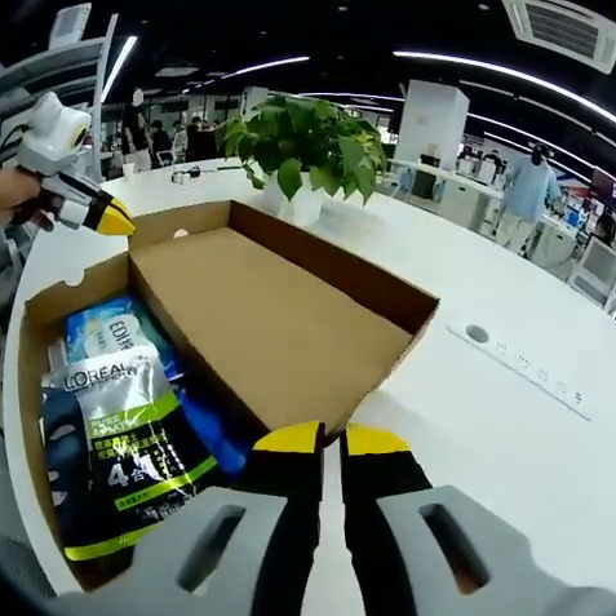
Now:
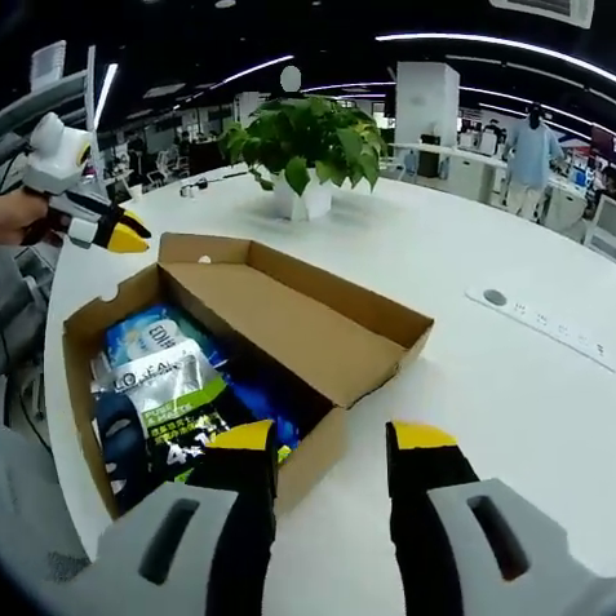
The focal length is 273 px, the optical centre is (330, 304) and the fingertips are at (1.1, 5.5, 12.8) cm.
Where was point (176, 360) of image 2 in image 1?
[130, 365]
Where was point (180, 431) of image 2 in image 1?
[124, 449]
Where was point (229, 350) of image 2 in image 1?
[185, 363]
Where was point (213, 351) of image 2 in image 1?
[170, 361]
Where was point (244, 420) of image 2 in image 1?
[192, 447]
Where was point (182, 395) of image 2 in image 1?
[132, 407]
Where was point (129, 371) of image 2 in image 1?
[82, 369]
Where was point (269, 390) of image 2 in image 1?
[222, 417]
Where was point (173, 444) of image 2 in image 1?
[116, 463]
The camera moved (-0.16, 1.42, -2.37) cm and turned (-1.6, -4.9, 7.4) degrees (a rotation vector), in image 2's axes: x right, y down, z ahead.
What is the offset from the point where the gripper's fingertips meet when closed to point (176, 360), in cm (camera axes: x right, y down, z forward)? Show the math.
Same point in image 1: (130, 365)
Lens distortion: too large to triangulate
Depth by eye ≈ 21.3 cm
Right of the camera ≈ -13.9 cm
Down from the camera ≈ 5.1 cm
From the fingertips = (right, down, depth) - fingertips = (-13.9, 5.1, 21.3) - (1.1, 5.5, 12.8) = (-15.0, -0.4, 8.5) cm
Between the fingers? no
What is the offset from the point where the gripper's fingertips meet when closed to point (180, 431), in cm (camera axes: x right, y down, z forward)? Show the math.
Same point in image 1: (124, 449)
Lens distortion: too large to triangulate
Depth by eye ≈ 14.9 cm
Right of the camera ≈ -10.2 cm
Down from the camera ≈ 8.7 cm
From the fingertips = (right, down, depth) - fingertips = (-10.2, 8.7, 14.9) - (1.1, 5.5, 12.8) = (-11.3, 3.2, 2.1) cm
Between the fingers? no
